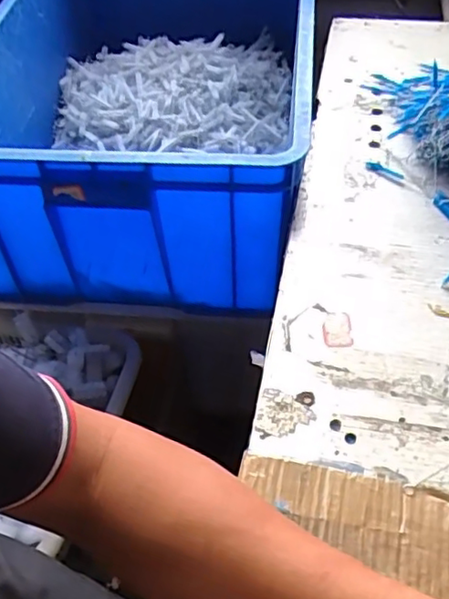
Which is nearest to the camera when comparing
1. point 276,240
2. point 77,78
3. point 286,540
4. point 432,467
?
point 286,540

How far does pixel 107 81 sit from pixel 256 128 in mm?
260

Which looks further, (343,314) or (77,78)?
(77,78)

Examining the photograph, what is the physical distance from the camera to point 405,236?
1.945ft

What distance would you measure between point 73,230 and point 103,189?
7.7cm

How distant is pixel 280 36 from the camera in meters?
1.070

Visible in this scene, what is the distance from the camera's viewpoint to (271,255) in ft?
2.275

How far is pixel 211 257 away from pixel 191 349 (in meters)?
0.137

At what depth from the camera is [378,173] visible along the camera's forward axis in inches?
25.83

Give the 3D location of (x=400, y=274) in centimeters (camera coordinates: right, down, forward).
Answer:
(15.6, -2.2, 56.7)

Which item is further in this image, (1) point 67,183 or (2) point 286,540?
(1) point 67,183

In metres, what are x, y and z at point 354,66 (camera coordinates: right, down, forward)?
(0.166, -0.299, 0.815)

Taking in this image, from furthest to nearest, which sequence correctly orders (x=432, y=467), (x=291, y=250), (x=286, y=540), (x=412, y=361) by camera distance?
(x=291, y=250)
(x=412, y=361)
(x=432, y=467)
(x=286, y=540)

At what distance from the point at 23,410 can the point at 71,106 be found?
78.1 cm

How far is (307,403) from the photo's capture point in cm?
48.2

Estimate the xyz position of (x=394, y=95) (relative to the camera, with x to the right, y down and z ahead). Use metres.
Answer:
(0.194, -0.233, 0.729)

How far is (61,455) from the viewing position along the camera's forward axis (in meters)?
0.354

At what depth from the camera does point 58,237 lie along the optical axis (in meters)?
0.709

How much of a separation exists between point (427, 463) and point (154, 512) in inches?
7.94

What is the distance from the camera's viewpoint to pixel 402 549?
40.6 centimetres

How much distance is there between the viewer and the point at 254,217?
0.654 m

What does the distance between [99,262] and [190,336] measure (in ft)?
0.487

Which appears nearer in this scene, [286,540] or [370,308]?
[286,540]
